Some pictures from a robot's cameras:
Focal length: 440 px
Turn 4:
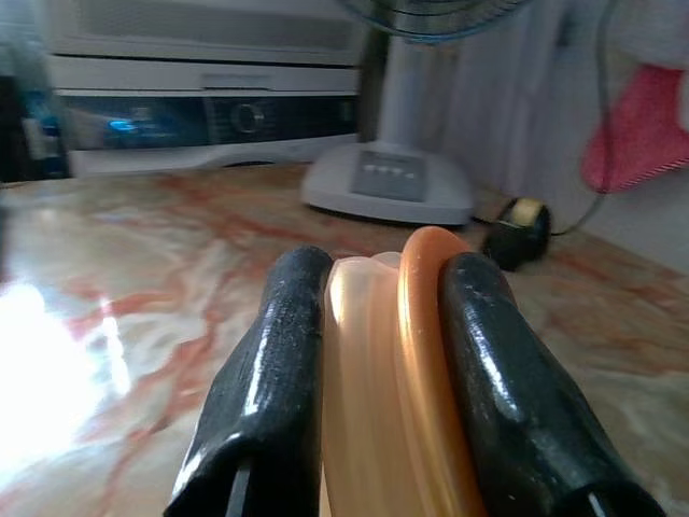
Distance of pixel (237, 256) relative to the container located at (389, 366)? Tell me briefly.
Around 16.5 inches, point to point.
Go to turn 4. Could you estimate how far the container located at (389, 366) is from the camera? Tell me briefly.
Roughly 3.0 inches from the viewpoint.
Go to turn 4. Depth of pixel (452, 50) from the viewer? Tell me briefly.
I'd estimate 30.8 inches.
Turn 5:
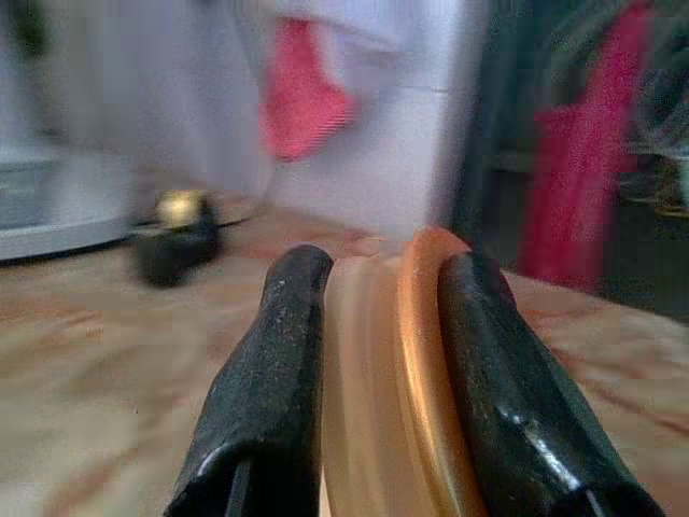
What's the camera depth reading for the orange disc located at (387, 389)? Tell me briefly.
Approximately 3.0 inches.
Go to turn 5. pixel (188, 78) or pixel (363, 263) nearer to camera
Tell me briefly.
That's pixel (363, 263).
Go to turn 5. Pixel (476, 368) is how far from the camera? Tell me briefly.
That's 2.6 inches.
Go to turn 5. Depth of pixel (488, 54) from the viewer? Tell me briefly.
It's roughly 22.5 inches from the lens.
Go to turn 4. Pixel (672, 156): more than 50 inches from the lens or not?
Nope.
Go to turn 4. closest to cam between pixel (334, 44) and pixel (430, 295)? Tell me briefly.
Pixel (430, 295) is the nearer one.
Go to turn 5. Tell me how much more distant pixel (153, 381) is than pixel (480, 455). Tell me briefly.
I'd say 9.7 inches.
